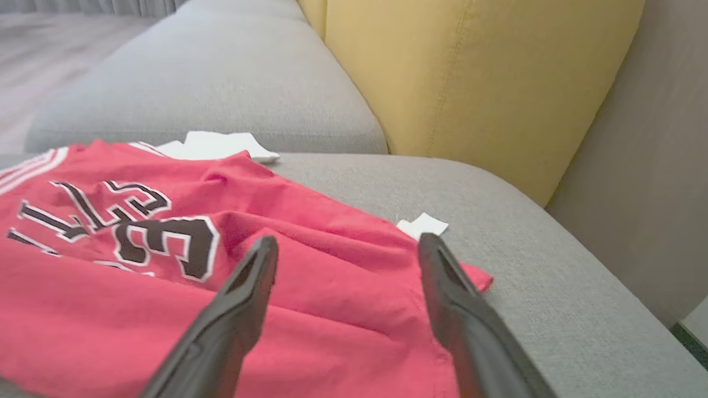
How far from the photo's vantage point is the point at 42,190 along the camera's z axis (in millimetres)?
230

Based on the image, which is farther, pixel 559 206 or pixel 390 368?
pixel 559 206

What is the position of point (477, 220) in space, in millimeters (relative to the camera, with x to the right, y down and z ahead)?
(115, 21, 330)

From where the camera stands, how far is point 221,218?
0.662ft

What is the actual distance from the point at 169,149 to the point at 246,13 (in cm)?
115.9

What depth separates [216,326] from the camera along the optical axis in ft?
0.24

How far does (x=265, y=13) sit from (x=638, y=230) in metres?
1.41

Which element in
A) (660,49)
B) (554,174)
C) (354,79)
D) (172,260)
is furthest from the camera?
(354,79)

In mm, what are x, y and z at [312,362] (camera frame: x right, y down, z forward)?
(-20, 79, 165)

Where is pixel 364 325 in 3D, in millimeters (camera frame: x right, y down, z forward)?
(5, 65, 176)

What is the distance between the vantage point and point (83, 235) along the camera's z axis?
21.3 centimetres

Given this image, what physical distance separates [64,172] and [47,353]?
173 millimetres

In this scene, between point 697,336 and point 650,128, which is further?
point 697,336

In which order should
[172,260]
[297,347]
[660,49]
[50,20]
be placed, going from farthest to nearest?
1. [50,20]
2. [660,49]
3. [172,260]
4. [297,347]

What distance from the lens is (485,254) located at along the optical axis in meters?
0.29

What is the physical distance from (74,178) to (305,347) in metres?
0.23

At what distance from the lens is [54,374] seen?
0.14 m

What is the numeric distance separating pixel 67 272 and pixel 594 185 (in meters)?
0.71

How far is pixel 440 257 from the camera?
0.10 m

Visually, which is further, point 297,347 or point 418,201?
point 418,201

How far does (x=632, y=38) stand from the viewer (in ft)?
1.67

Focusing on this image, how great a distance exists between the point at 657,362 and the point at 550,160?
0.43 meters

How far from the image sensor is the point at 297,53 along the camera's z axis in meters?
0.87
